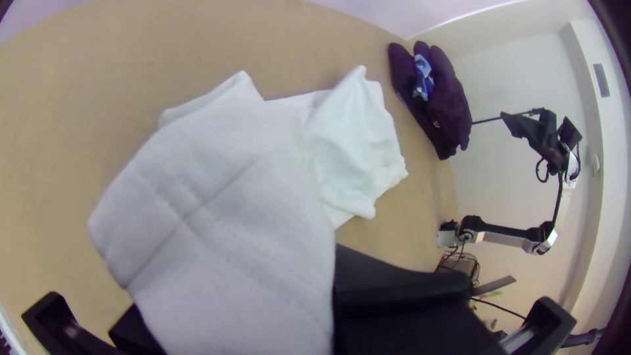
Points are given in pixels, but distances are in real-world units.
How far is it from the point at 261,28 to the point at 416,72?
392 millimetres

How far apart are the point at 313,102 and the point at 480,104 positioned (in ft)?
6.221

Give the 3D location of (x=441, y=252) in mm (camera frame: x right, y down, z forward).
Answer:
(473, 237, 625)

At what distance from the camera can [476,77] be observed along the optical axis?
51.95 inches

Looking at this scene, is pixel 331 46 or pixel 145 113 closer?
pixel 145 113

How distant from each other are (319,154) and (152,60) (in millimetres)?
226

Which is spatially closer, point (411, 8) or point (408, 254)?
point (408, 254)

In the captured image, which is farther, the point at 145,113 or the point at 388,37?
the point at 388,37

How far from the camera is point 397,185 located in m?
0.451

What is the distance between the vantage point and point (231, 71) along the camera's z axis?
249mm

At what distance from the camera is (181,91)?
0.210m

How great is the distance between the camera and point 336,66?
375 millimetres

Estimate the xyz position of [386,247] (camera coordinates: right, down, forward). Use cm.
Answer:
(17.0, 12.8, 40.8)

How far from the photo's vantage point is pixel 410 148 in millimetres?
519

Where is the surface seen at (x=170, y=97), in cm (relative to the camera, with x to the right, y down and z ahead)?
(-13.8, -9.0, 20.2)

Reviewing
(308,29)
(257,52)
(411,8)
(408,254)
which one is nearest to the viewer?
(257,52)

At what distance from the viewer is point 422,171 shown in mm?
552

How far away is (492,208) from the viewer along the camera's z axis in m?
1.120

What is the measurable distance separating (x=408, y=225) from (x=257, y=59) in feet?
1.484

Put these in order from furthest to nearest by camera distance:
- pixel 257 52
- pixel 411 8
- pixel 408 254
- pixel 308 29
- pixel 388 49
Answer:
pixel 411 8
pixel 388 49
pixel 408 254
pixel 308 29
pixel 257 52

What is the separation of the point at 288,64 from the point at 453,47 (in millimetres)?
1528

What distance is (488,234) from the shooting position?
1.574ft

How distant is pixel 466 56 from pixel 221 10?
2040 mm
